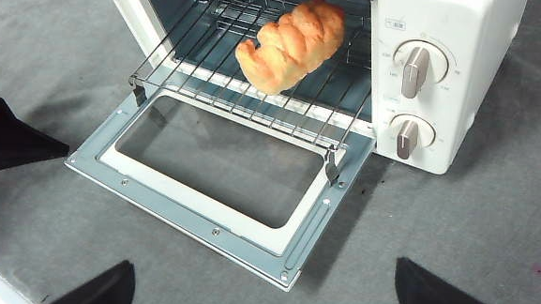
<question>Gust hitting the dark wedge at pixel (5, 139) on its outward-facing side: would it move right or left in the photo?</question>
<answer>right</answer>
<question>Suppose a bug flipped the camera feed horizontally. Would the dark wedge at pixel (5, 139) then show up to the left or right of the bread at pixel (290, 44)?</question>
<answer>right</answer>
